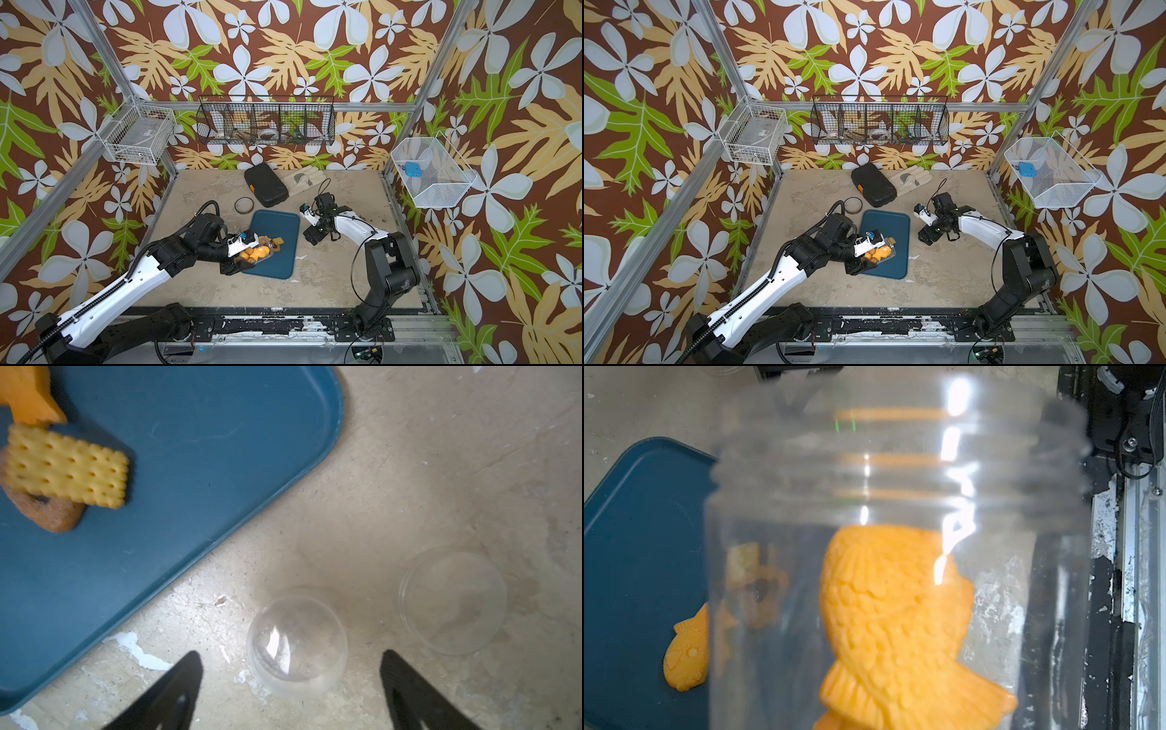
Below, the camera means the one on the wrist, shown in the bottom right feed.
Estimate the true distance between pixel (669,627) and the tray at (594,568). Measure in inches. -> Best guess: 3 inches.
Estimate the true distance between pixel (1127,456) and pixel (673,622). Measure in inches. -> Best guess: 17 inches.
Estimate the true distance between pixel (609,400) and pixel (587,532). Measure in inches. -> Best guess: 6 inches.
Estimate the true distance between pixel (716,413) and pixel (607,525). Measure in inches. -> Best guess: 6 inches.
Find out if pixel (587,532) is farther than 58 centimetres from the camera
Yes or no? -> No.
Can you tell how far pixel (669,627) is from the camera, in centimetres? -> 30 centimetres, roughly.
